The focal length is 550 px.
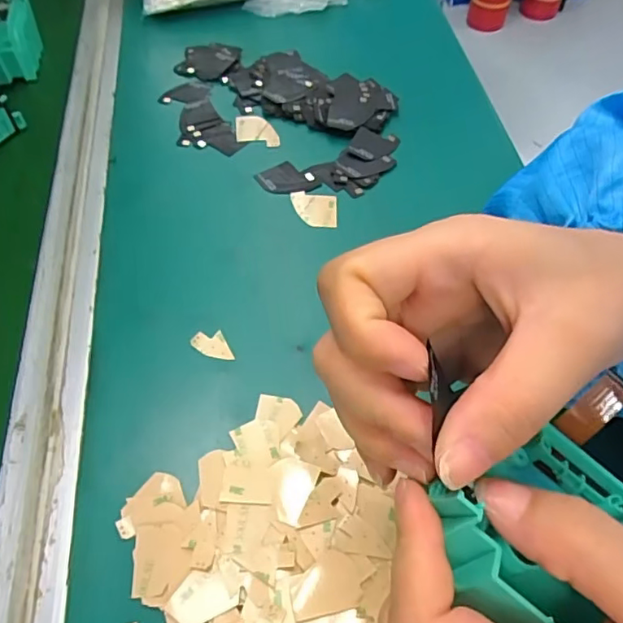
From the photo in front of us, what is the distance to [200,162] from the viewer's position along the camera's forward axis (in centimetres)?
40.2

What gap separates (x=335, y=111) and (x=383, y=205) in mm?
93

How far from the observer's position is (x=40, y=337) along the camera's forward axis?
313 millimetres

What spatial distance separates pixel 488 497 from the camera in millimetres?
152

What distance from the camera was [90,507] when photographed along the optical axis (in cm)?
26.3

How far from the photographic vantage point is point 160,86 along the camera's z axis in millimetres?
446

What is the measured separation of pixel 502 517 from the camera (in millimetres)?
146

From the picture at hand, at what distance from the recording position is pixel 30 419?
11.30 inches

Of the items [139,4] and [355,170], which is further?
[139,4]

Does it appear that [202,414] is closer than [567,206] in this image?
No

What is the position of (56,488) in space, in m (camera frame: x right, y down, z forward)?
(-0.124, 0.086, 0.267)

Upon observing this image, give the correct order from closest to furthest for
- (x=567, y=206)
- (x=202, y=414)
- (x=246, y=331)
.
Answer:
(x=567, y=206) < (x=202, y=414) < (x=246, y=331)

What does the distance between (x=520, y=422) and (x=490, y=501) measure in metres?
0.026

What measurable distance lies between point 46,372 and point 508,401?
253 mm

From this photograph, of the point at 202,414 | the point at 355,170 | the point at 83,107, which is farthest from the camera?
the point at 83,107

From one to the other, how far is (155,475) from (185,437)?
0.077ft

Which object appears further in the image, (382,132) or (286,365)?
(382,132)

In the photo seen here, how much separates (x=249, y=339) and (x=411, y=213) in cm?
14.7

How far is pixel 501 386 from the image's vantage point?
144 millimetres

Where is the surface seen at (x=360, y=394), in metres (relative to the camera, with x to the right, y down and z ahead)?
(0.014, 0.024, 0.160)

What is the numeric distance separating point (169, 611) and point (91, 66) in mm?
430

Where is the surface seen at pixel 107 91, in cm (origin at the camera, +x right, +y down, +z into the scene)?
(-16.7, -18.0, 44.8)

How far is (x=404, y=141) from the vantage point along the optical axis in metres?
0.417
